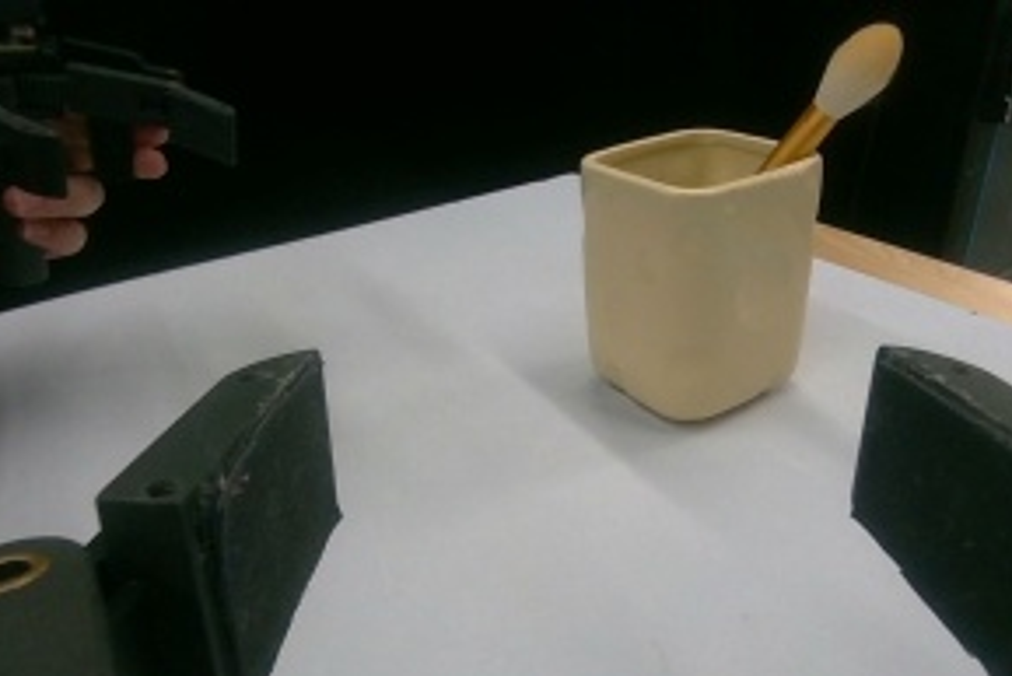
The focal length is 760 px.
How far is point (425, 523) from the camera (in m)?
0.307
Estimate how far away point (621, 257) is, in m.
0.327
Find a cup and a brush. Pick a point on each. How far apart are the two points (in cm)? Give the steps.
Cup: pixel (702, 267), depth ≈ 30.3 cm
Brush: pixel (842, 92), depth ≈ 29.8 cm
Difference in the image plane ≈ 8.7 cm
Depth difference = 30.3 − 29.8 = 0.5 cm
Distance = √(difference in the image plane² + depth difference²) = √(8.7² + 0.5²) = 8.7 cm
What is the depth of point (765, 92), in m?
1.272
